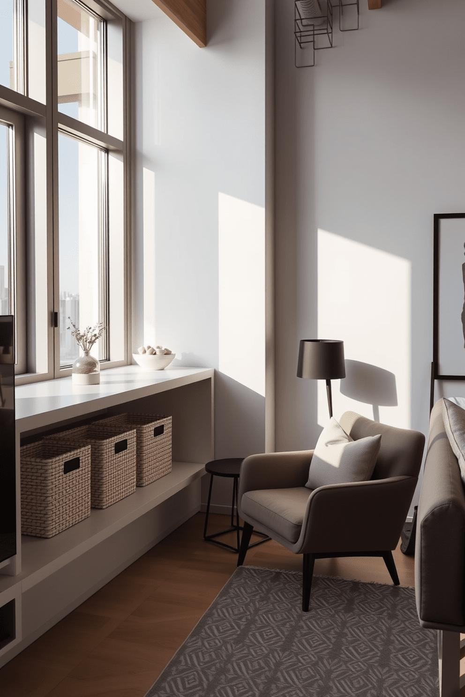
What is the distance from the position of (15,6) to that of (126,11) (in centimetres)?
96

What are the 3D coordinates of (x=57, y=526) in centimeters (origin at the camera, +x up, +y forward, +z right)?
(-70, 243, -69)

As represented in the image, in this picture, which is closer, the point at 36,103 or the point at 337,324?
the point at 36,103

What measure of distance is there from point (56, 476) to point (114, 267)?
1.81 meters

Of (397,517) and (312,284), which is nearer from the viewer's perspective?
(397,517)

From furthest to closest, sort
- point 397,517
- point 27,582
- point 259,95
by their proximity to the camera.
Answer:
point 259,95
point 397,517
point 27,582

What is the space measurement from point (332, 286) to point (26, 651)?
2519 mm

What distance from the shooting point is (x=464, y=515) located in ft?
5.26

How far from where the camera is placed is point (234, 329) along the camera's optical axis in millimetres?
3719

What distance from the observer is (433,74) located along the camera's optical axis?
11.6 ft

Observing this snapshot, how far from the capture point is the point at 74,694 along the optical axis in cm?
205

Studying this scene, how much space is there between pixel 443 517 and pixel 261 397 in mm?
2104

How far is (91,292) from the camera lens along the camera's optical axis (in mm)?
3709

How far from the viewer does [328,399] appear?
142 inches

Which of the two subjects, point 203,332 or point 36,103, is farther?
point 203,332

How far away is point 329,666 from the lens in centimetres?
222

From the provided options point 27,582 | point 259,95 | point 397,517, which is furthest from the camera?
point 259,95

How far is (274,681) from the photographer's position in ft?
7.00

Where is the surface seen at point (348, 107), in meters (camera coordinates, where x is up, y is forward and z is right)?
(1.44, 3.70, 0.70)

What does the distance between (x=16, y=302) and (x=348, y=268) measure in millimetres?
1911

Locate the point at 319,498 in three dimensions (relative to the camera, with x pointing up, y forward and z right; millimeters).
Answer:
(-622, 2551, 360)

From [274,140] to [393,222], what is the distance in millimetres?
905

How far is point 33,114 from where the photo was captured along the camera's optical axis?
2994mm
